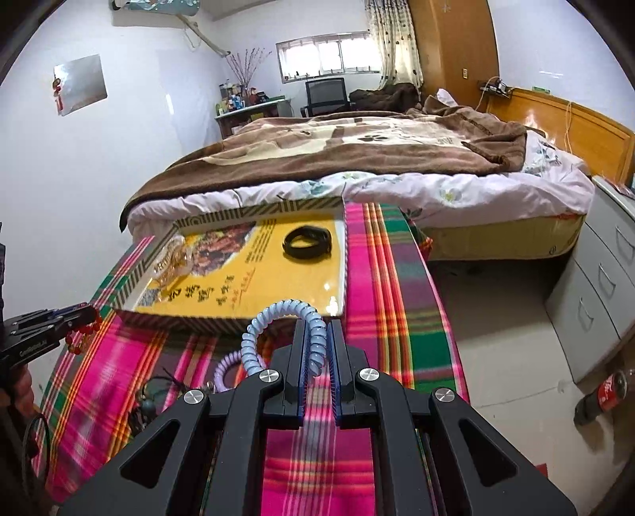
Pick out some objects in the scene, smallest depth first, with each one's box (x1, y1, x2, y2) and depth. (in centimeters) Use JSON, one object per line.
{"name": "black corded bracelet", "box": [128, 367, 190, 437], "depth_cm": 15.4}
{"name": "purple spiral hair tie", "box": [214, 351, 266, 392], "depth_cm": 21.5}
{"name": "clear plastic hair clip", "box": [152, 235, 193, 301], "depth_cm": 31.3}
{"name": "black corded bracelet", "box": [283, 225, 332, 260], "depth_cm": 33.0}
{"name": "brown blanket", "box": [120, 97, 526, 231], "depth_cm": 95.4}
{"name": "brown blanket", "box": [349, 83, 420, 113], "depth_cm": 185.1}
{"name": "black office chair", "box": [301, 77, 351, 117], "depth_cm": 217.5}

